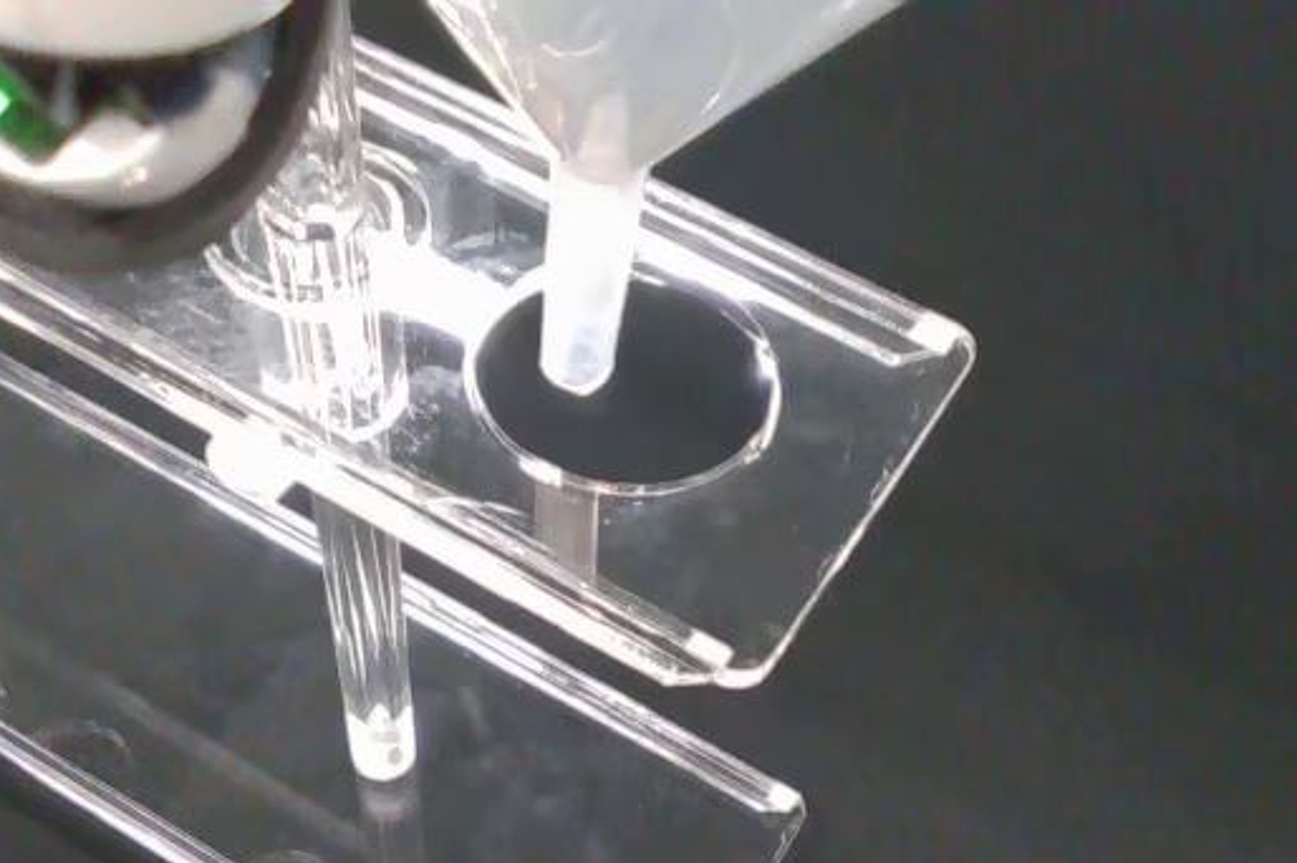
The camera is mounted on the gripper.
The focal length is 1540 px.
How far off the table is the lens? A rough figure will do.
Approximately 14 inches
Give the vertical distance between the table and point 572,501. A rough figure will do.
Approximately 7 inches
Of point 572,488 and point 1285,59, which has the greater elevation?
Point 572,488
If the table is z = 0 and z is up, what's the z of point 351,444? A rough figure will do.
Approximately 7 inches
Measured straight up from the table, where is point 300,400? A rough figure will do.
Approximately 7 inches
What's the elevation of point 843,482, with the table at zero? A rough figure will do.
Approximately 7 inches
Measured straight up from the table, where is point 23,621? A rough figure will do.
Approximately 0 inches
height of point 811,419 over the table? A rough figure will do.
Approximately 7 inches
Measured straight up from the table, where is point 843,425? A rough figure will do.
Approximately 7 inches
